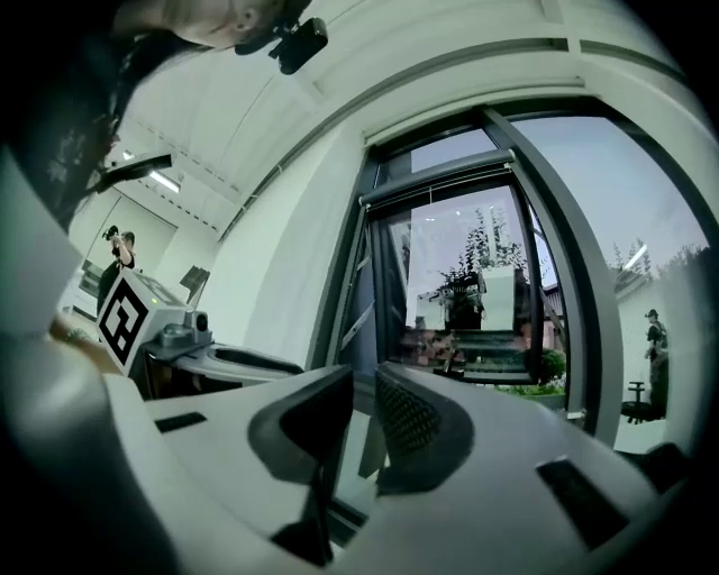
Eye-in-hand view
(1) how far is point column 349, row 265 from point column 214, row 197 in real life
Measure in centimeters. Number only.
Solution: 263.1
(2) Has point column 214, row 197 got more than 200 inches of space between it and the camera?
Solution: no
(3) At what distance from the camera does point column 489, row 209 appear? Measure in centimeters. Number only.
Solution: 53.4
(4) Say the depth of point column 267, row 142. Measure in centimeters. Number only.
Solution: 137.4
